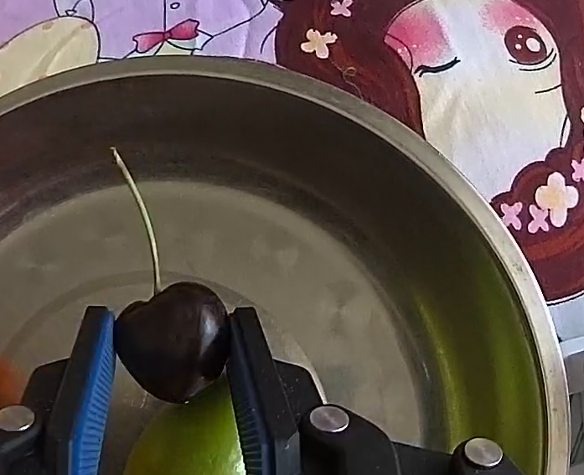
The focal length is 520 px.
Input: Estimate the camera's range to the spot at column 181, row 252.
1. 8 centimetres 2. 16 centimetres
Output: 2.
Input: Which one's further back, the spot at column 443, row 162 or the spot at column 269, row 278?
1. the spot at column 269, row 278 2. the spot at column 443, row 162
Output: 1.
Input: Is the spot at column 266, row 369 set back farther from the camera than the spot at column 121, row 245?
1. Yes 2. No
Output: 2.
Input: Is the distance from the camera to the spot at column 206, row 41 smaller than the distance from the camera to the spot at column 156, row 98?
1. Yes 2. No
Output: 2.
